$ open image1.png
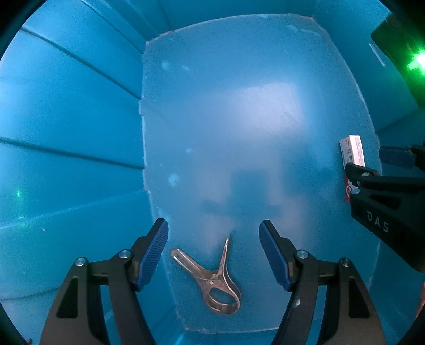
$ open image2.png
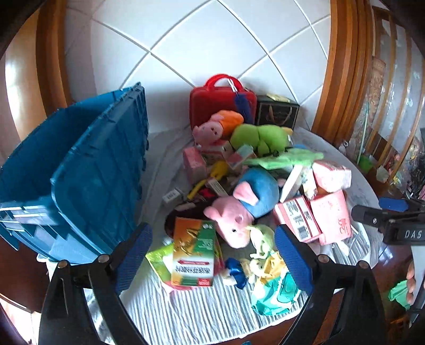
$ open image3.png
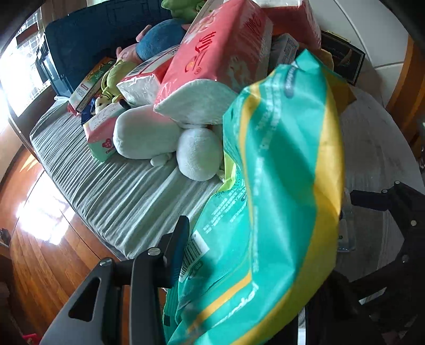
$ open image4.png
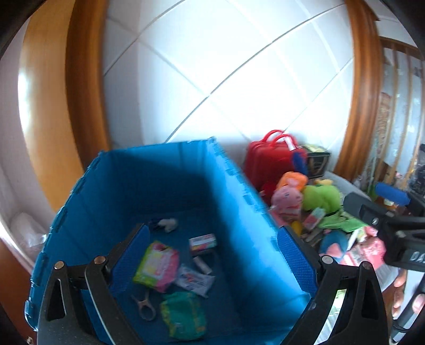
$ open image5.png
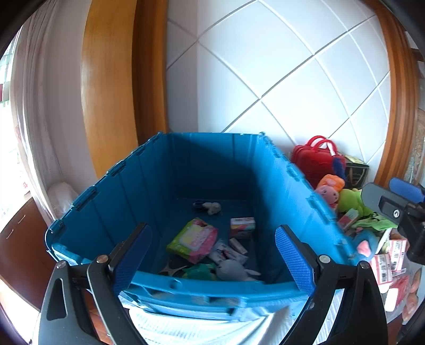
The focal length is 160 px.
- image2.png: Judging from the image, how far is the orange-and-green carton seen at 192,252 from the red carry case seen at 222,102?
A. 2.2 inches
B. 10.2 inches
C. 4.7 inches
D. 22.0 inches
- D
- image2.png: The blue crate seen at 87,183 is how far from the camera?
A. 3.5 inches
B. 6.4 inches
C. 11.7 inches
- B
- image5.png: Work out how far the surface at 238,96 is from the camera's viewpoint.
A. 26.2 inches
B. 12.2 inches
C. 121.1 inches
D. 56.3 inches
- A
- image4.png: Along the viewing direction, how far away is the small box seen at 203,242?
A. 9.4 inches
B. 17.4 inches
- B
